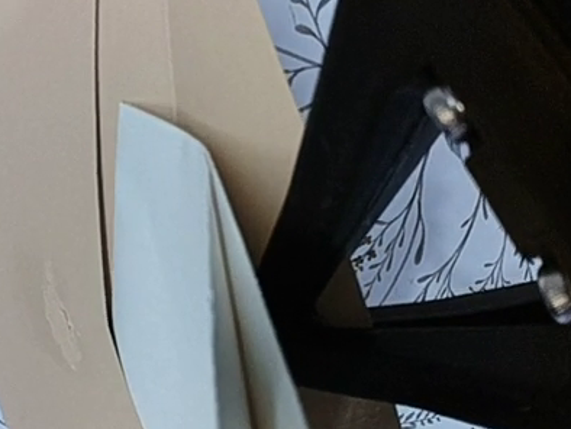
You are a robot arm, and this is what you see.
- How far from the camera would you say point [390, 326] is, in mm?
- Maybe 79 mm.
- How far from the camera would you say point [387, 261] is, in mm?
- Maybe 184 mm.
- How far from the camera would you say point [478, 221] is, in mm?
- Maybe 186 mm.
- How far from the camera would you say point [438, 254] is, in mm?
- Maybe 187 mm.
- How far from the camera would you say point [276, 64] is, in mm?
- Maybe 81 mm.
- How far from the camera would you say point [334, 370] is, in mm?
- Maybe 78 mm.
